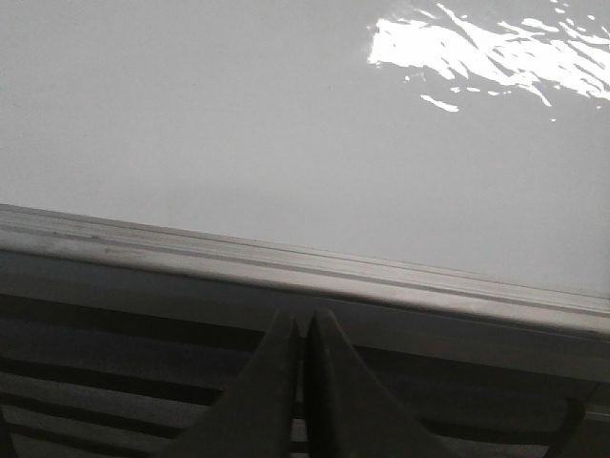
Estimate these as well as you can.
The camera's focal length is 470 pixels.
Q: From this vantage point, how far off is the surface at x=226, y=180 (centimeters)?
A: Looks like 22.0 cm.
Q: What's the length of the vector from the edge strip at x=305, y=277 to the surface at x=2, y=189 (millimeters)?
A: Close to 144 mm.
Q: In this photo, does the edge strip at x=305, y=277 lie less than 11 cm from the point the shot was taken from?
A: No.
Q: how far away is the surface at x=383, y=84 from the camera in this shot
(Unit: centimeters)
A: Estimated at 22.4 cm.
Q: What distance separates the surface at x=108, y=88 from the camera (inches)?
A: It's roughly 8.8 in from the lens.
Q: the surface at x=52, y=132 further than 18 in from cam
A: No.
